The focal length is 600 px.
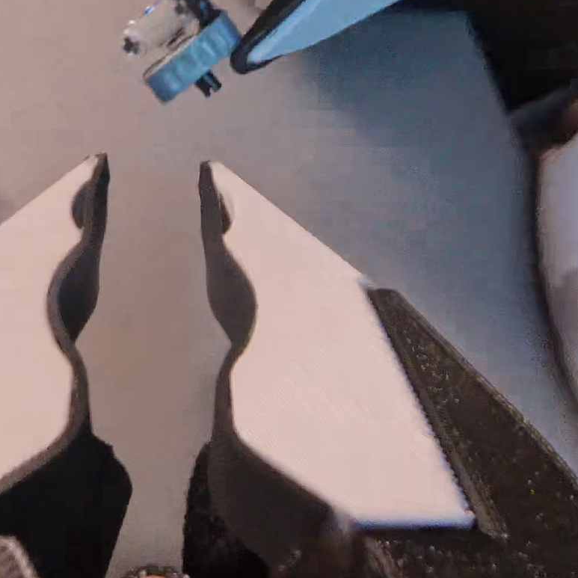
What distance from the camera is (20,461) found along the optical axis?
0.066 metres

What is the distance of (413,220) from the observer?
256 millimetres

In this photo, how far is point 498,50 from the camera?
0.418 metres

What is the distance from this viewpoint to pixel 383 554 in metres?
0.067

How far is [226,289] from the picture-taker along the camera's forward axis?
0.108 meters

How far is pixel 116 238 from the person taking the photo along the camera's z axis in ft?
0.632

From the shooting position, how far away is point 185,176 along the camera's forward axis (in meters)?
0.217

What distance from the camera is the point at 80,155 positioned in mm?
201

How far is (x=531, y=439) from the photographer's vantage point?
0.082m
